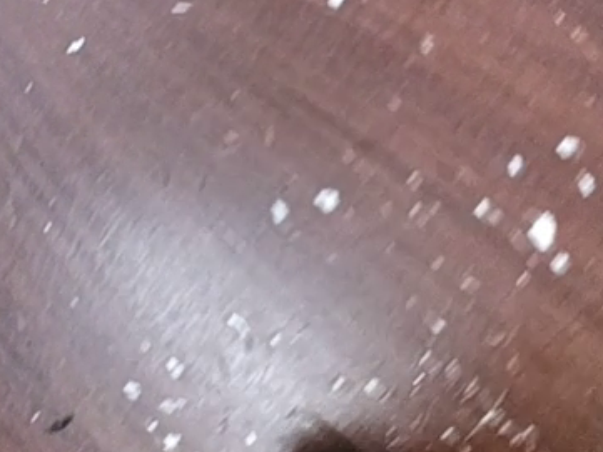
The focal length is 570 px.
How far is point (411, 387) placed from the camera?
0.320 ft

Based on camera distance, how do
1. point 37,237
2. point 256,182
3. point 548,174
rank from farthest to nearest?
point 37,237 → point 256,182 → point 548,174

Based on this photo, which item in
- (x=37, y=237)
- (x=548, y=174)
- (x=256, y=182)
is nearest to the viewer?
(x=548, y=174)

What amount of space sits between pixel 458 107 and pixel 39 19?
120 millimetres

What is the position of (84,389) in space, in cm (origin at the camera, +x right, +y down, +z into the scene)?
(-5.2, 4.0, 12.6)

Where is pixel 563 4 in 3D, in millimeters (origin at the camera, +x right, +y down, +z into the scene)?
(49, -41, 92)

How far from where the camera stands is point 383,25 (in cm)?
10.5

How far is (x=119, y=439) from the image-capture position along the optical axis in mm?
121

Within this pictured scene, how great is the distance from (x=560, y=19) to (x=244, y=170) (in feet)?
0.23

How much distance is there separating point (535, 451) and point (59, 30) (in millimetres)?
151

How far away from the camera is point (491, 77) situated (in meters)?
0.10

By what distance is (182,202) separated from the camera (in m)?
0.12

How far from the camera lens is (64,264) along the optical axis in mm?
131

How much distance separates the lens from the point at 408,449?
0.317 ft

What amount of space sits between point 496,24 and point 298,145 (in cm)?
4.5

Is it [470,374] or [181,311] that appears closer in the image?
[470,374]

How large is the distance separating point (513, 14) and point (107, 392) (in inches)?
4.66

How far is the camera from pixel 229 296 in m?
0.11

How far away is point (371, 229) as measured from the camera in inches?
4.05

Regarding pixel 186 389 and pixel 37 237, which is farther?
pixel 37 237

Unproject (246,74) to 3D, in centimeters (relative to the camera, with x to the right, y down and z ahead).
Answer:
(-1.2, -3.2, 11.6)

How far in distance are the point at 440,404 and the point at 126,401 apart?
0.07 m
